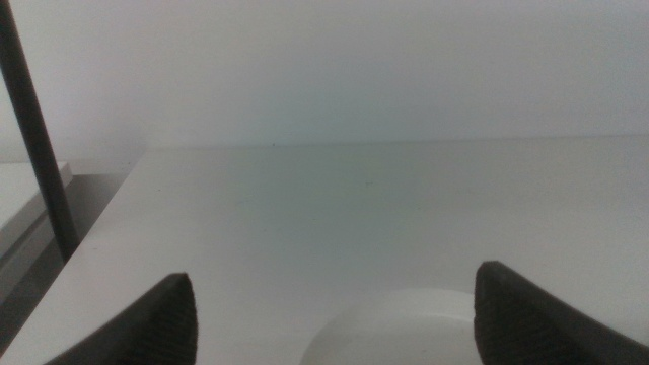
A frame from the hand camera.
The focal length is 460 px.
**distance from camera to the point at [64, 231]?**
44.1cm

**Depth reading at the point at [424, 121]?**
64.5cm

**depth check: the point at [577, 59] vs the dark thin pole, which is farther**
The point at [577, 59]

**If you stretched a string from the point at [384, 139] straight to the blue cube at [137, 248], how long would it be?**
This photo doesn't show any blue cube.

